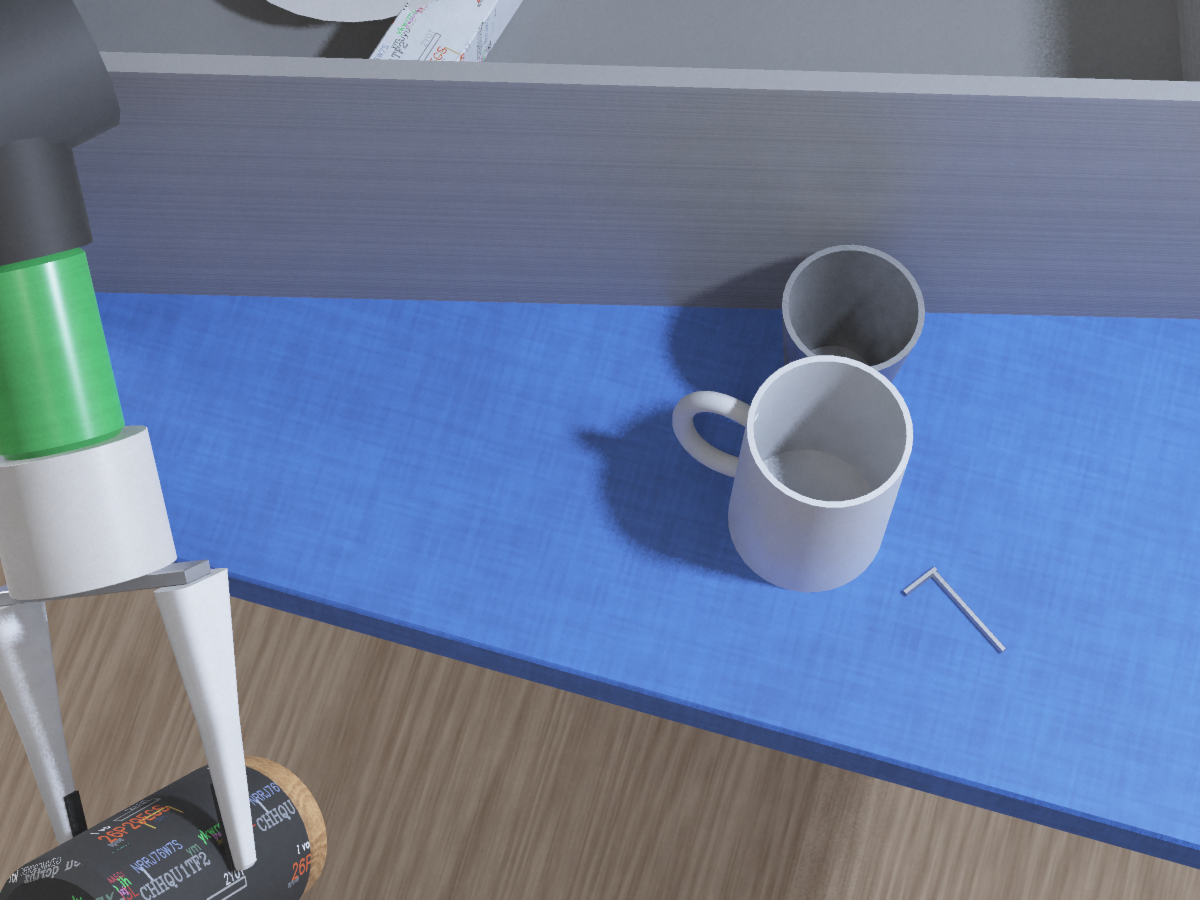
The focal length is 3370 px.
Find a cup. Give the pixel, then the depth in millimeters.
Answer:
(852, 308), 1660 millimeters

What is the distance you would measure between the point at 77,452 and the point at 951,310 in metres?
0.549

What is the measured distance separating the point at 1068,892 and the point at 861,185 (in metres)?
0.864

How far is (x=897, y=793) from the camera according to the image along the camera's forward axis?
2330 millimetres

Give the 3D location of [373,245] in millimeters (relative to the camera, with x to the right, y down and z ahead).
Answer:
(-110, -99, 1640)

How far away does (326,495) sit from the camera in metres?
1.649

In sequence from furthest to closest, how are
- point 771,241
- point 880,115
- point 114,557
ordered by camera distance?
point 771,241 > point 880,115 > point 114,557

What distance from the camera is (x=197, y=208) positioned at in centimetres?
160.5

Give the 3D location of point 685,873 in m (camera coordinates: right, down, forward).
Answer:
(0.058, 0.289, 2.299)

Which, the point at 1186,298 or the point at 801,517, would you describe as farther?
the point at 1186,298

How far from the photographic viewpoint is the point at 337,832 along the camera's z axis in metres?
2.299

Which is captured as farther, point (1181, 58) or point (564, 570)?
point (1181, 58)

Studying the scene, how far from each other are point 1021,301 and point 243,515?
0.403 metres

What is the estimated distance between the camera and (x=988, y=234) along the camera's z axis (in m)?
1.627

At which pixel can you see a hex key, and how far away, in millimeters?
[957, 600], 1639 millimeters

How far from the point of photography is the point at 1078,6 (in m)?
1.779

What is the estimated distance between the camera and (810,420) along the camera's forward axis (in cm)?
163.5

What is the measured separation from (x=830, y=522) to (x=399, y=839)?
812 millimetres

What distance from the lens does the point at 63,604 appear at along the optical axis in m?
2.356
